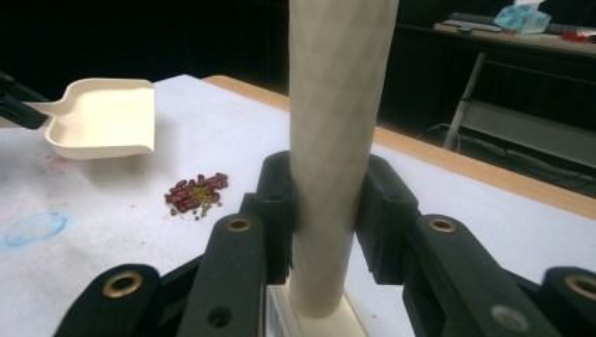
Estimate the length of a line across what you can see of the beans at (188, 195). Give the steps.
Physical span: about 5.9 cm
Opposite edges: (165, 197), (218, 193)
Apparent span = sqrt((218 - 165)^2 + (197 - 193)^2) = 53 px
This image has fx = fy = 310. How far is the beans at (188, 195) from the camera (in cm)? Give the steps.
Distance from the camera = focal length * physical span / apparent span = 310 * 5.9 / 53 = 34.5 cm
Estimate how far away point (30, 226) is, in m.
0.299
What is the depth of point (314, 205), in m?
0.087
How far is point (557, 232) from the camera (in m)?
0.332
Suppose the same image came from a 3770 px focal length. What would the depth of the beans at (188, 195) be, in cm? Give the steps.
Distance from the camera = focal length * physical span / apparent span = 3770 * 5.9 / 53 = 419.7 cm
